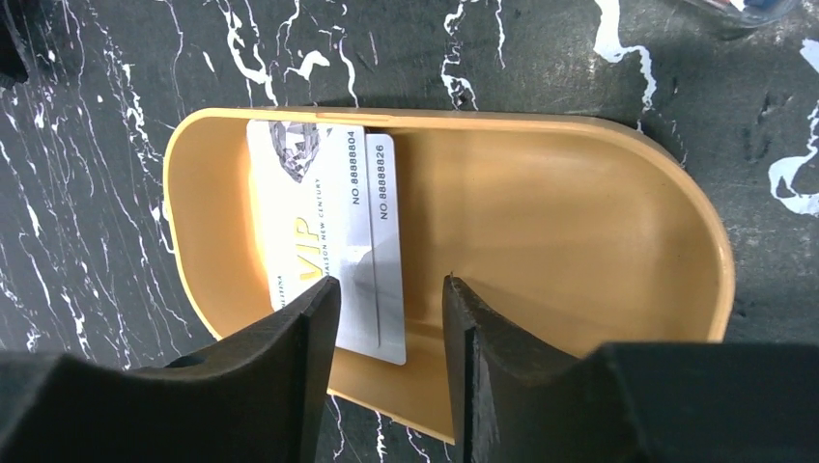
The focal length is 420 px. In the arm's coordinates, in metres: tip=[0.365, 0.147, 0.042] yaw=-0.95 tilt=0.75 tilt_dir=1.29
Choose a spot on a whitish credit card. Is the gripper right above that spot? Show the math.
Whitish credit card: pixel (390, 352)
Spot straight below the gripper: (388, 285)
Error right in the picture ≈ 0.001 m
Error up in the picture ≈ -0.026 m
Picture right, in the arm's axes = (cos(yaw), sin(yaw)) = (cos(-0.95), sin(-0.95)) = (0.582, -0.813)
Picture up, in the arm's axes = (-sin(yaw), cos(yaw)) = (0.813, 0.582)
Move = error right · picture right + error up · picture up = 0.001 · (0.582, -0.813) + (-0.026) · (0.813, 0.582) = (-0.021, -0.016) m
Goal = tip + move = (0.365, 0.147) + (-0.021, -0.016) = (0.344, 0.131) m
Distance to move = √((-0.021)² + (-0.016)²) = 0.026 m
Lined up (within 0.02 m)? 0.026 ≥ 0.02, so no
